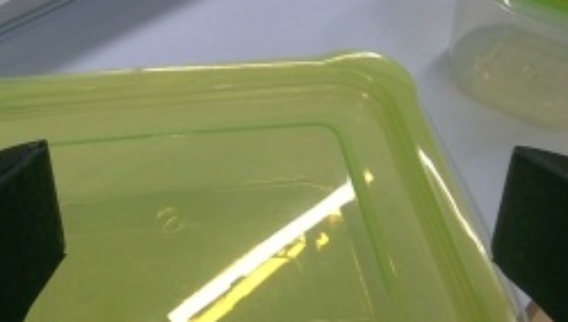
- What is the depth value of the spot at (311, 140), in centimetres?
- around 21.1 cm
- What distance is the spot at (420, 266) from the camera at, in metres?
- around 0.179 m
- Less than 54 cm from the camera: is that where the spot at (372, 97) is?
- yes
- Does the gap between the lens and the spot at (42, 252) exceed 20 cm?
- no
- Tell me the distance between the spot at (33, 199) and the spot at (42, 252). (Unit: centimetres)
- around 1.0 cm
